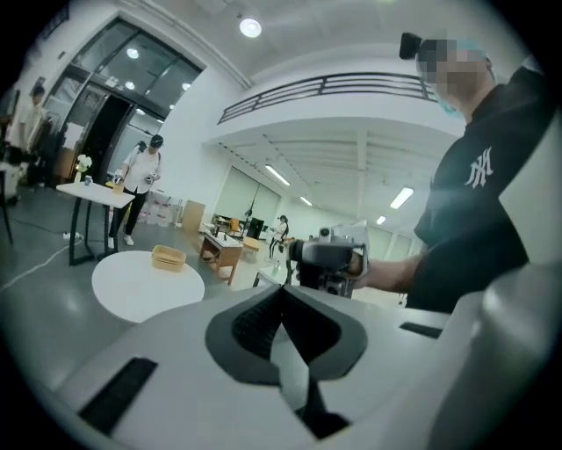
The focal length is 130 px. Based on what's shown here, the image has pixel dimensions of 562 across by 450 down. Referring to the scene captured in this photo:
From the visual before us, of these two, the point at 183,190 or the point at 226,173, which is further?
the point at 226,173

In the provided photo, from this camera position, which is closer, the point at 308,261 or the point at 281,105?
the point at 308,261

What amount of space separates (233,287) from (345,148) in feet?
9.52

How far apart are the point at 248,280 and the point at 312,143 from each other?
277.7 centimetres

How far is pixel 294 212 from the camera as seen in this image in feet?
18.71

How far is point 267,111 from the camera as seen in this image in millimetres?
1794

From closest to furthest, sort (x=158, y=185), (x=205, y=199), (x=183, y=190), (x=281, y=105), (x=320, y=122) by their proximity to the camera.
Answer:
(x=320, y=122), (x=281, y=105), (x=158, y=185), (x=183, y=190), (x=205, y=199)

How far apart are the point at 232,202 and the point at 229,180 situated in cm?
76.9

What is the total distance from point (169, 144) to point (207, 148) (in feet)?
3.40

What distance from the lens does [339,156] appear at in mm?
2108

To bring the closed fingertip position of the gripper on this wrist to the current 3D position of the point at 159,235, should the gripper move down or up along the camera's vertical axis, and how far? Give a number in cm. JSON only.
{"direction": "down", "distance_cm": 19.5}

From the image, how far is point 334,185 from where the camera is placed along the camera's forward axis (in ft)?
11.17

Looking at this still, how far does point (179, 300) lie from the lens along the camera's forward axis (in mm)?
399

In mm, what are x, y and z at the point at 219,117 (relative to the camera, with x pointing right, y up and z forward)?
(-1751, 3070, 3079)

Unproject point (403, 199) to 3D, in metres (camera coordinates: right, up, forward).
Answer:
(2.191, 0.418, 1.844)

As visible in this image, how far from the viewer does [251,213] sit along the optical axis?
516.9 cm

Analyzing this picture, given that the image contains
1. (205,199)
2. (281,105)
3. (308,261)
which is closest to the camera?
(308,261)

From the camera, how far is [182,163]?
2.78 metres

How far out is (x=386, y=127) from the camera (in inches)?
37.07

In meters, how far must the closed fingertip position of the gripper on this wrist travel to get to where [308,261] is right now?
0.03

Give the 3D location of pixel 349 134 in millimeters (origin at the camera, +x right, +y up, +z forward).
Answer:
(953, 1228, 1520)

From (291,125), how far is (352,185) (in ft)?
7.09

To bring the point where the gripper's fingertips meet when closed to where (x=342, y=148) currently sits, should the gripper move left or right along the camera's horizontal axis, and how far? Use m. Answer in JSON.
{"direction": "right", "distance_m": 1.006}

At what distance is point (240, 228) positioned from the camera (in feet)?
16.38

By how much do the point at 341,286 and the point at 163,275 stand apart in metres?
0.71

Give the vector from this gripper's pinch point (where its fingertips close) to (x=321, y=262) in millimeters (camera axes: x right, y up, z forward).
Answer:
(34, 13, 18)
